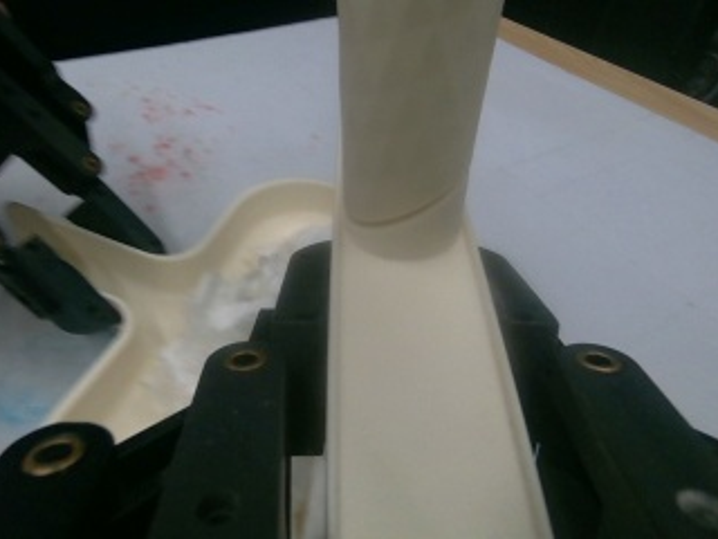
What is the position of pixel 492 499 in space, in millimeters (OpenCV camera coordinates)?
(17, 28, 60)

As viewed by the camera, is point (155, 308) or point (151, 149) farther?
point (151, 149)

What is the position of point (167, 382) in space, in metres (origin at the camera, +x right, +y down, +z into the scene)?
(-0.067, 0.040, 0.170)

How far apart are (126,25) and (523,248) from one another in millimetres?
423

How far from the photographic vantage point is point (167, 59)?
379mm

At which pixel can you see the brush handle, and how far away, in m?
[418,371], 0.075 m

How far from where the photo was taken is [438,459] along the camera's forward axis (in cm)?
6.4

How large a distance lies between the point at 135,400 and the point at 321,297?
0.358ft

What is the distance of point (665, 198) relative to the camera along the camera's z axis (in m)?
0.272

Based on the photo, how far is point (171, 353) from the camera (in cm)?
17.8

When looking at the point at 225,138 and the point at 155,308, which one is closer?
the point at 155,308

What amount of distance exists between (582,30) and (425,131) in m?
1.371

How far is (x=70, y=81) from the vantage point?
13.49 inches

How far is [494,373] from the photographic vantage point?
0.243ft

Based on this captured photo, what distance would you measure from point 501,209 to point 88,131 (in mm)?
194

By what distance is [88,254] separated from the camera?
18.2cm

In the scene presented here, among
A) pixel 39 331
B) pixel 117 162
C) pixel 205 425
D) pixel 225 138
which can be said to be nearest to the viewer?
pixel 205 425

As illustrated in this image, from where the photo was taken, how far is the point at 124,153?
28.1cm
